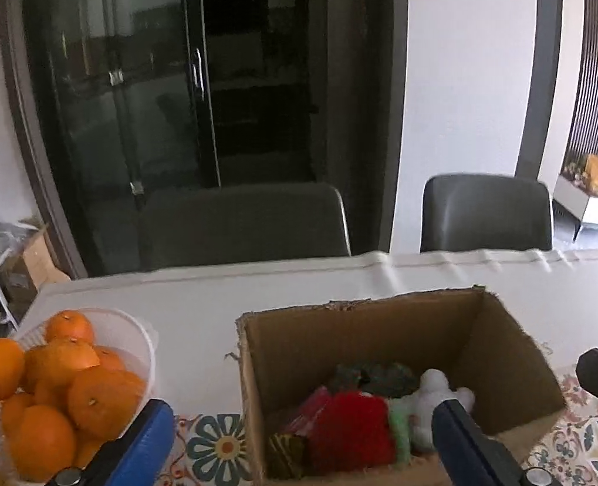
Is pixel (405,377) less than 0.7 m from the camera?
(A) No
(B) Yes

B

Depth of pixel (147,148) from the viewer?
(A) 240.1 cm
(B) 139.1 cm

B

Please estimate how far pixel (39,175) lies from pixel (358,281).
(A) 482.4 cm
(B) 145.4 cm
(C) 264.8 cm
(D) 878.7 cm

B

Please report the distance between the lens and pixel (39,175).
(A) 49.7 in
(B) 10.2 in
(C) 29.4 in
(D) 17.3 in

A

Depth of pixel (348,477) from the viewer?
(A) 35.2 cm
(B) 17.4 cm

B

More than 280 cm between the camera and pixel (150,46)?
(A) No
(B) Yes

A

